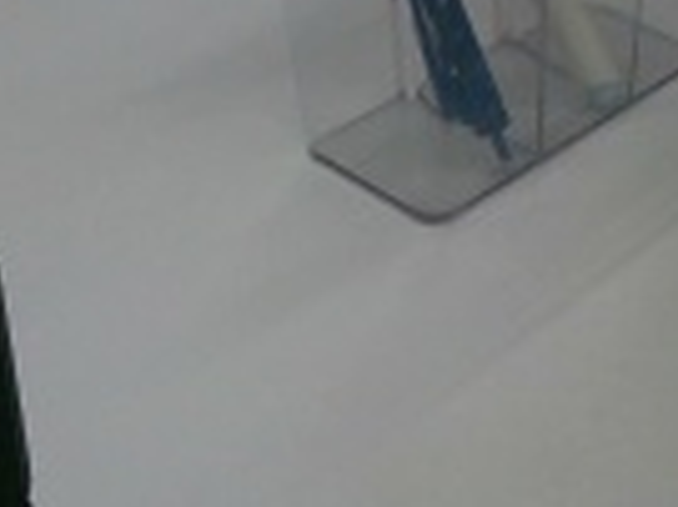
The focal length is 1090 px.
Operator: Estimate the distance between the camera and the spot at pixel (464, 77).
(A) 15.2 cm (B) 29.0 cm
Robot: (B)
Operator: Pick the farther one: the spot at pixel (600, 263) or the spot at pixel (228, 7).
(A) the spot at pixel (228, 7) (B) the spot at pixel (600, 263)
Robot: (A)
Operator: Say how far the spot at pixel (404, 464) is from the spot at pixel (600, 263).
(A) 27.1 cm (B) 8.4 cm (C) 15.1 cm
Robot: (B)
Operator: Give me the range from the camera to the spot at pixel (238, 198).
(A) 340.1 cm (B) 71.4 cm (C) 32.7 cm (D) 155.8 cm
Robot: (C)
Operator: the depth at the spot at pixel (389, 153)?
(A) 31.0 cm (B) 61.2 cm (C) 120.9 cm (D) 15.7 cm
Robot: (A)
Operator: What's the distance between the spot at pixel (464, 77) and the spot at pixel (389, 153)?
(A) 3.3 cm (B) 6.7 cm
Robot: (A)
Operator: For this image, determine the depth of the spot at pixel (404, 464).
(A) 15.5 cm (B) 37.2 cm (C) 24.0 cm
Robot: (C)
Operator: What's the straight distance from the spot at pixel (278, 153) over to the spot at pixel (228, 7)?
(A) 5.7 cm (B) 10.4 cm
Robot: (B)
